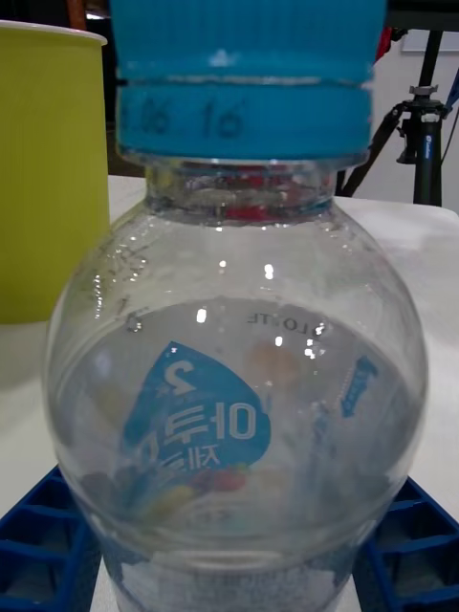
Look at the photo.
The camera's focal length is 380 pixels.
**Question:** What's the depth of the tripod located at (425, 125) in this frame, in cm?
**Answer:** 96.1

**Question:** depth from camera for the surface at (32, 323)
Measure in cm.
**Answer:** 34.7

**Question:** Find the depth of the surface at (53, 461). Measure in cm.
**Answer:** 22.4

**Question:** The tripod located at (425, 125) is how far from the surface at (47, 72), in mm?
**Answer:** 994

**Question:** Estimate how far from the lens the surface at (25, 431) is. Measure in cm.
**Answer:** 24.1

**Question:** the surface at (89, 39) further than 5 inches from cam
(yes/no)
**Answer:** Yes

